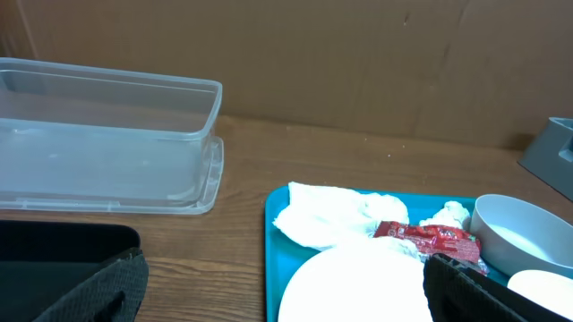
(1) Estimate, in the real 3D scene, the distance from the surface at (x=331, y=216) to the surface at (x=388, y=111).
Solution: The segment joining the surface at (x=331, y=216) and the surface at (x=388, y=111) has a length of 0.350 meters.
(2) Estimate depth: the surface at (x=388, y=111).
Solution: In this image, the depth of the surface at (x=388, y=111) is roughly 0.616 meters.
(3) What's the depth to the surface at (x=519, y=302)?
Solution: The image puts the surface at (x=519, y=302) at a depth of 0.062 meters.
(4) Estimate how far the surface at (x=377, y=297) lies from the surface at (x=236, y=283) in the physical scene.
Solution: The surface at (x=377, y=297) lies at a distance from the surface at (x=236, y=283) of about 0.132 meters.
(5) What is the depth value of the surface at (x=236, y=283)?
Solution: The estimated depth of the surface at (x=236, y=283) from the camera is 0.271 meters.
